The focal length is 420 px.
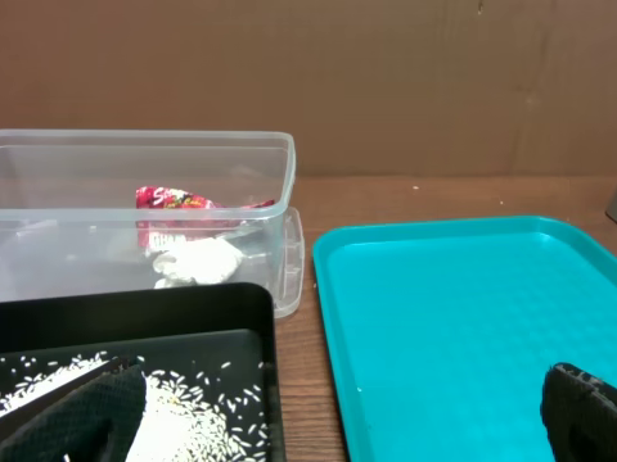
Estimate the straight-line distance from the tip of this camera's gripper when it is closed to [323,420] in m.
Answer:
0.198

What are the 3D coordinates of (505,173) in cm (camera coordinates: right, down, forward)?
(30.6, -8.9, 62.1)

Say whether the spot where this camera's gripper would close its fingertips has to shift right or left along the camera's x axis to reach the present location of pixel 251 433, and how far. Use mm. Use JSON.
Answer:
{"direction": "left", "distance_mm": 43}

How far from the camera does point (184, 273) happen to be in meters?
0.351

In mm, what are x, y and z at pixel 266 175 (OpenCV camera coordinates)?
(-43, -60, 456)

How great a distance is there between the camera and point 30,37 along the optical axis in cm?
52.3

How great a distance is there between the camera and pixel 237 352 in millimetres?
321

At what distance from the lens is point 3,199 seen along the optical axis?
45.9cm

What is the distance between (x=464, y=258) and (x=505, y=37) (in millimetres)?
314

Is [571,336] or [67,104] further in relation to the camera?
[67,104]

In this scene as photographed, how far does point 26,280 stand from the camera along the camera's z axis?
1.171 ft

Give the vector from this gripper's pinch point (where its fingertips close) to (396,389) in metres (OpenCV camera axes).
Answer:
(0.054, 0.077, 0.192)

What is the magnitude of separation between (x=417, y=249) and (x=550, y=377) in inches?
13.94

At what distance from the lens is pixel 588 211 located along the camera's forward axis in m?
0.518

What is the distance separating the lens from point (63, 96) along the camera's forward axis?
21.90 inches

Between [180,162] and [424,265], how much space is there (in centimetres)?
27.7

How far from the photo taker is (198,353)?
32.1 centimetres

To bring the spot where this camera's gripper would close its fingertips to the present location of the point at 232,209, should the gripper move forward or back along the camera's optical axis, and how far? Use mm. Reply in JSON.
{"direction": "forward", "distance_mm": 210}

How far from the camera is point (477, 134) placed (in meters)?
0.589

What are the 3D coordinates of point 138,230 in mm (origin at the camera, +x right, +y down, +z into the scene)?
(-123, 0, 315)

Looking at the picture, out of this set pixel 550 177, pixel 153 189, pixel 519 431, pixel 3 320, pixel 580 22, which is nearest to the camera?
pixel 519 431

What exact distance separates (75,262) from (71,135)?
0.568 ft

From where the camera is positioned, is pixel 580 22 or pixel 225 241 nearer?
pixel 225 241

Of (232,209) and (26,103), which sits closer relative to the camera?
(232,209)

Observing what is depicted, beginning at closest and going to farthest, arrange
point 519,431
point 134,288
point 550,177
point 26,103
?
1. point 519,431
2. point 134,288
3. point 26,103
4. point 550,177

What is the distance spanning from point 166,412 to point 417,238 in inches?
11.60

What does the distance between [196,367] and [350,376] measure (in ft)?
0.366
